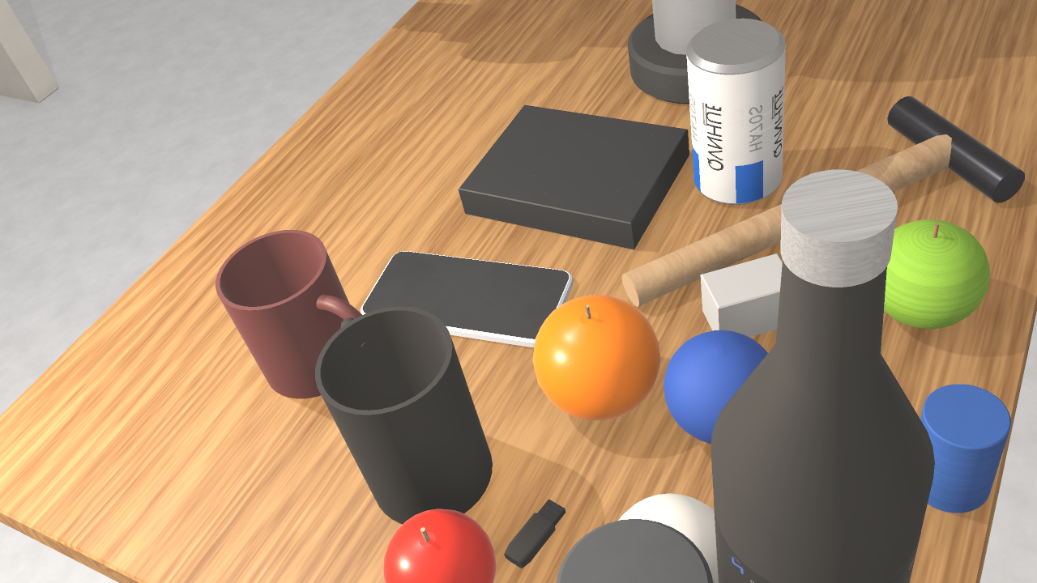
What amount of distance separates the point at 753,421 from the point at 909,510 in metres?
0.059

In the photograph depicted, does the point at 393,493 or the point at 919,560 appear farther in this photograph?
the point at 393,493

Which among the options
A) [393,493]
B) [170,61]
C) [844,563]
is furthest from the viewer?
[170,61]

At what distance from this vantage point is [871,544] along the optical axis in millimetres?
314

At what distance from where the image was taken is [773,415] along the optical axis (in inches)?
12.09

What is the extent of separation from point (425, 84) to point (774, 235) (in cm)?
39.8

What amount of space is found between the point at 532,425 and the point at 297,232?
0.203 meters

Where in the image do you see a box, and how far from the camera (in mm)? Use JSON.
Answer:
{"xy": [577, 175], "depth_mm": 727}

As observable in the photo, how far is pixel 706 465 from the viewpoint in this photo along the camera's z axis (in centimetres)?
55.9

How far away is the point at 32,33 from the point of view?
3225 millimetres

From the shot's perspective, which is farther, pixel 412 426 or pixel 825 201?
pixel 412 426

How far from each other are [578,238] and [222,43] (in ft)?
8.264

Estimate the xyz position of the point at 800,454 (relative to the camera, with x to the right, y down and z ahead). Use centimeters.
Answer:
(9.0, 5.2, 30.4)

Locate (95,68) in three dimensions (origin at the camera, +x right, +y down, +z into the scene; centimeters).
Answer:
(-132.1, -69.6, 296.3)

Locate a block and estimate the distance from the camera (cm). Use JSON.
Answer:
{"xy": [743, 296], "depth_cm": 59.7}

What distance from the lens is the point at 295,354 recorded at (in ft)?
2.034

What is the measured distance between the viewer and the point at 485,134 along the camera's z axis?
832mm

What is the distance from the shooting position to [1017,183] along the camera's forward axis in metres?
0.657

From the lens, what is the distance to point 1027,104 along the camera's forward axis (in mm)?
733
